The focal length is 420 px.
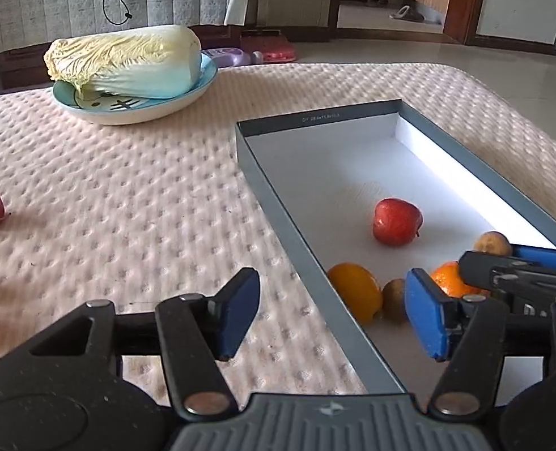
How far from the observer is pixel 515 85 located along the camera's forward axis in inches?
77.05

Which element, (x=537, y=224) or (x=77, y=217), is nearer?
(x=537, y=224)

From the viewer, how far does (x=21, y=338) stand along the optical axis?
0.229 meters

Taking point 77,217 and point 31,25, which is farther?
point 31,25

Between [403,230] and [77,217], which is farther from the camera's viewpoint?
[77,217]

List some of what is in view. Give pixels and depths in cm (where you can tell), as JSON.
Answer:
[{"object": "plate", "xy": [136, 110], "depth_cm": 39.4}, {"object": "yellow-orange fruit", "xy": [356, 291]}, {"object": "long grey tray", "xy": [278, 192]}, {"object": "small brown fruit", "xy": [394, 300]}, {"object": "cabbage", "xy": [125, 62], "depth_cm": 42.0}]

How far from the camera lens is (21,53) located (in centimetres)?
151.5

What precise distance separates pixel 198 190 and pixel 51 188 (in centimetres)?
14.0

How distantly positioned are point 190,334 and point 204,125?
1.224 ft

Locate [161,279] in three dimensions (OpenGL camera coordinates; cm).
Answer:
(-7.8, -3.7, -27.6)

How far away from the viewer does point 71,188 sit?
0.349 metres

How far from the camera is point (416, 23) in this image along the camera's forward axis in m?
2.697

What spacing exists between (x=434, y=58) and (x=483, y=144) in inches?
81.02

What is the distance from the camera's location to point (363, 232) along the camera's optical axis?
1.014ft

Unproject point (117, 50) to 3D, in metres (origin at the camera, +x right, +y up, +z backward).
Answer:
(-0.184, 0.188, -0.419)

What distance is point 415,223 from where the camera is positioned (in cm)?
28.3

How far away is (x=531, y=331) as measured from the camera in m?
0.088

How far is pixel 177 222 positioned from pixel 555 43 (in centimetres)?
340.8
